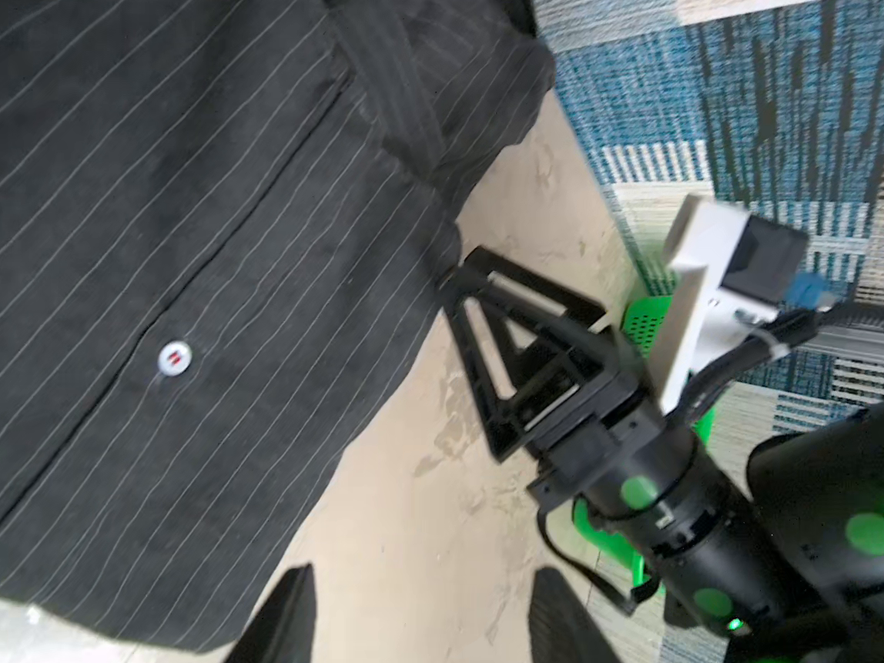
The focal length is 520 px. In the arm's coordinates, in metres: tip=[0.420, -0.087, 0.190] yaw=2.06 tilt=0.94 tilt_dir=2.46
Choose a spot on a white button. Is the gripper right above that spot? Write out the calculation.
White button: pixel (177, 352)
Going straight down, the gripper lands at: (97, 415)
Error right in the image ≈ 0.029 m
Error up in the image ≈ 0.016 m
Image right, in the arm's axes = (cos(yaw), sin(yaw)) = (cos(2.06), sin(2.06)) = (-0.470, 0.883)
Image up, in the arm's axes = (-sin(yaw), cos(yaw)) = (-0.883, -0.470)
Move = error right × image right + error up × image up = 0.029 × (-0.470, 0.883) + 0.016 × (-0.883, -0.470) = (-0.028, 0.018) m
New position = tip + move = (0.420, -0.087) + (-0.028, 0.018) = (0.392, -0.069) m
Length of the move = √((-0.028)² + 0.018²) = 0.033 m
Lined up (within 0.02 m)? 0.033 ≥ 0.02, so no
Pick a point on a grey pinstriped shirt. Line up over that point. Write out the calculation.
Grey pinstriped shirt: pixel (162, 125)
Going straight down, the gripper lands at: (97, 415)
Error right in the image ≈ 0.022 m
Error up in the image ≈ 0.094 m
Image right, in the arm's axes = (cos(yaw), sin(yaw)) = (cos(2.06), sin(2.06)) = (-0.470, 0.883)
Image up, in the arm's axes = (-sin(yaw), cos(yaw)) = (-0.883, -0.470)
Move = error right × image right + error up × image up = 0.022 × (-0.470, 0.883) + 0.094 × (-0.883, -0.470) = (-0.093, -0.025) m
New position = tip + move = (0.420, -0.087) + (-0.093, -0.025) = (0.327, -0.112) m
Length of the move = √((-0.093)² + (-0.025)²) = 0.096 m
Lined up before the move (within 0.02 m)? 0.096 ≥ 0.02, so no
